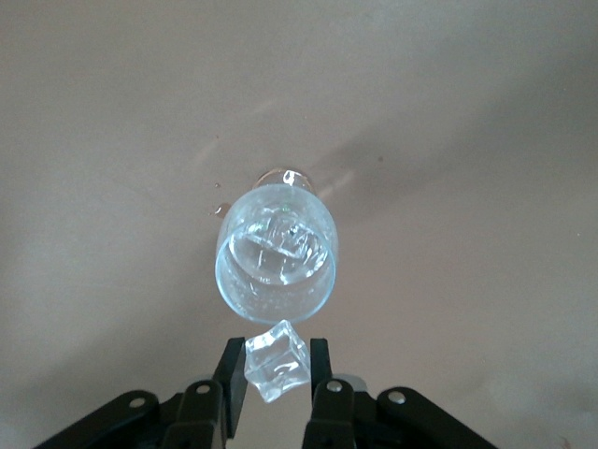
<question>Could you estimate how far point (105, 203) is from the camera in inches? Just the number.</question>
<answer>14.9</answer>
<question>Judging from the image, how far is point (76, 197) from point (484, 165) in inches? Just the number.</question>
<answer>16.8</answer>
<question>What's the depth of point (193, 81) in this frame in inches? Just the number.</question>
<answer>13.7</answer>
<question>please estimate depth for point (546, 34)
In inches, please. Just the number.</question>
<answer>13.4</answer>
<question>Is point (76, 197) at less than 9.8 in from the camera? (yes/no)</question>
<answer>No.</answer>
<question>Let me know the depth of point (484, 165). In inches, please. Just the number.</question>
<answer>14.7</answer>
